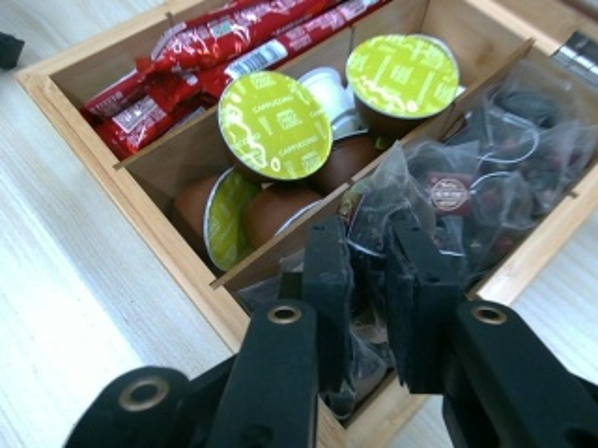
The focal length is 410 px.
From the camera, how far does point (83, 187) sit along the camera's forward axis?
10.25 inches

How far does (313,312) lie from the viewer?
0.073 metres

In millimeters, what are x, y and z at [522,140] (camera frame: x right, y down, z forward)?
(111, -41, 194)

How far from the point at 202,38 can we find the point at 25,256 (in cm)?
15.8

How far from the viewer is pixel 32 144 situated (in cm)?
27.5

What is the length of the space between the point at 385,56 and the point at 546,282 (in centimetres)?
15.9

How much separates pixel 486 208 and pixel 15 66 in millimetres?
332

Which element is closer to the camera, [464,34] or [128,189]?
[128,189]

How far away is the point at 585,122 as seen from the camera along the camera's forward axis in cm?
21.0

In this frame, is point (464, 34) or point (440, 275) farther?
point (464, 34)

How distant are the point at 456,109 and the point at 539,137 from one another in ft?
0.141

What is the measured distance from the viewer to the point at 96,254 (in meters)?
0.240

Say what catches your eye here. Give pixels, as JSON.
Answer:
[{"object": "clear tea bag", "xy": [380, 187]}]

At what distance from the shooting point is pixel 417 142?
0.191 meters

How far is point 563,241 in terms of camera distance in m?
0.159

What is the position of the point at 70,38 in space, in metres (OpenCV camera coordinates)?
(-0.174, -0.142, 0.320)

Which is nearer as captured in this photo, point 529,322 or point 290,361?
point 290,361

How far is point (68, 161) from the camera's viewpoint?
26.9 cm
